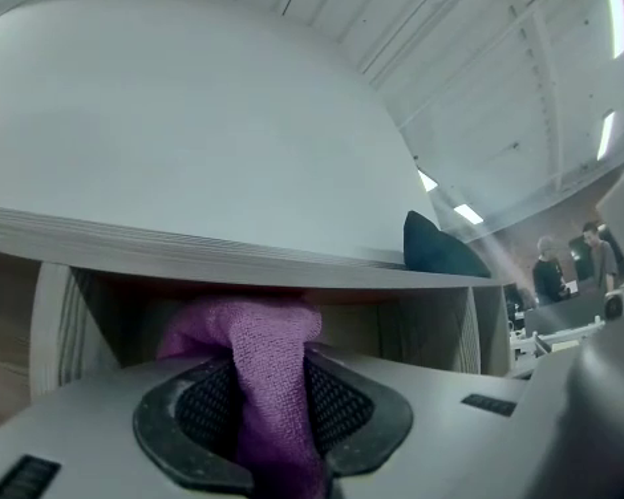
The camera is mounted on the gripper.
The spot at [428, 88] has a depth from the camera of 146.6 centimeters.
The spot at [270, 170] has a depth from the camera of 27.9 centimeters.
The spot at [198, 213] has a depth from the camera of 20.1 centimeters.
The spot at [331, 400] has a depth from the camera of 7.6 centimeters.
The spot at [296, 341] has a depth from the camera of 9.7 centimeters.
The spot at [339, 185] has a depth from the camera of 35.7 centimeters.
